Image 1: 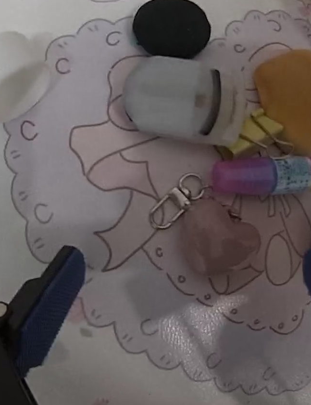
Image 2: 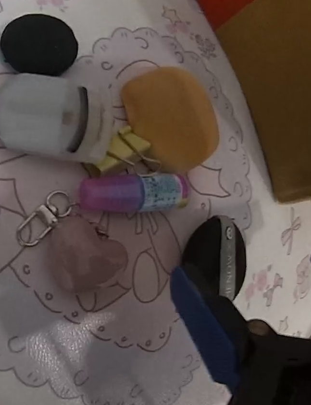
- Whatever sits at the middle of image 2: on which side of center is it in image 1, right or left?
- right
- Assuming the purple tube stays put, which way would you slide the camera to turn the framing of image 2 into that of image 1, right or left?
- left
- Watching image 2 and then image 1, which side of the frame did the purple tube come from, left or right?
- left
